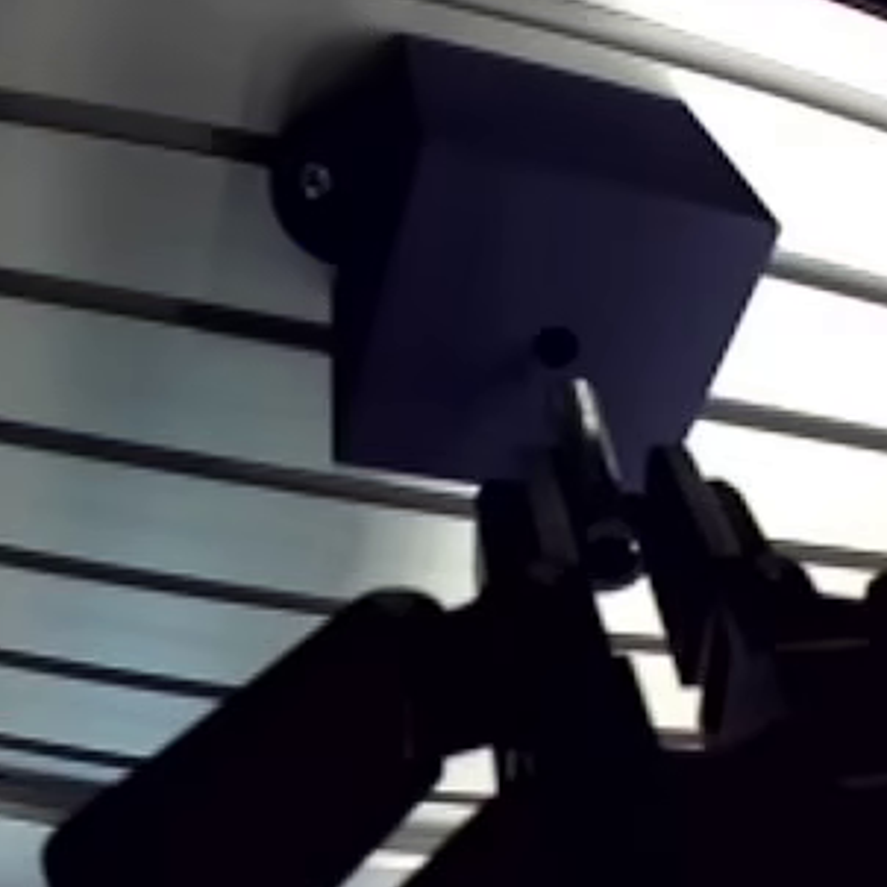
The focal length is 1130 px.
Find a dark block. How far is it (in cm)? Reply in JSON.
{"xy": [489, 201], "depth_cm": 20.6}
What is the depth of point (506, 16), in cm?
25.9
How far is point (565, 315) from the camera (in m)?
0.221
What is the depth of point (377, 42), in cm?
25.8
